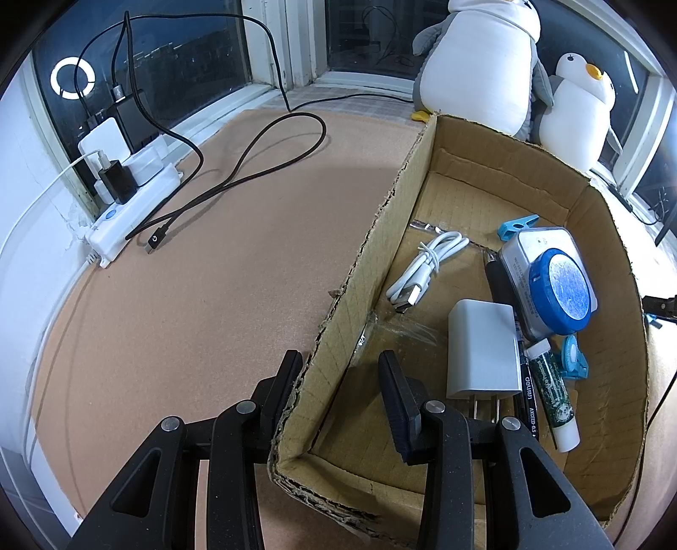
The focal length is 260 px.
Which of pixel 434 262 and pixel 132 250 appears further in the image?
pixel 132 250

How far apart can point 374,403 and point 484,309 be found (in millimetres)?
72

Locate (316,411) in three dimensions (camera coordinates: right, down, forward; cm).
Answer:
(-0.9, 4.8, 9.4)

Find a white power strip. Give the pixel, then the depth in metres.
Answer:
(131,212), 0.183 metres

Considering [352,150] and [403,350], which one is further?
[352,150]

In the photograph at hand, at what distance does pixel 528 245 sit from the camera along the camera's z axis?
130 mm

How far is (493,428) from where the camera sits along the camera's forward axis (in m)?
0.066

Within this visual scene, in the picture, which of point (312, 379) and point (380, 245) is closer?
point (312, 379)

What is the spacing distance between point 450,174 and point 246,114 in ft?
1.042

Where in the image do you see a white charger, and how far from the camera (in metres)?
(482, 347), 0.106 metres

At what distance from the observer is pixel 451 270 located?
0.529ft

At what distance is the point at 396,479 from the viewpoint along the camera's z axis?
10.0 cm

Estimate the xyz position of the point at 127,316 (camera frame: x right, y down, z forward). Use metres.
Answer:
(-0.163, 0.021, 0.150)

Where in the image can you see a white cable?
[423,271]

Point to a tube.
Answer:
[552,398]

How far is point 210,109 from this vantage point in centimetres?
30.3

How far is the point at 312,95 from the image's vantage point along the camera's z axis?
0.367m

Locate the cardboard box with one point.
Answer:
[360,279]

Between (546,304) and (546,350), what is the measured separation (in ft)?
0.102

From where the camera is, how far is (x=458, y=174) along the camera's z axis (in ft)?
0.687

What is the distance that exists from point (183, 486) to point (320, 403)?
0.206ft

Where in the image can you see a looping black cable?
(265, 172)

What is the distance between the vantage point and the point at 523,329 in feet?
0.419
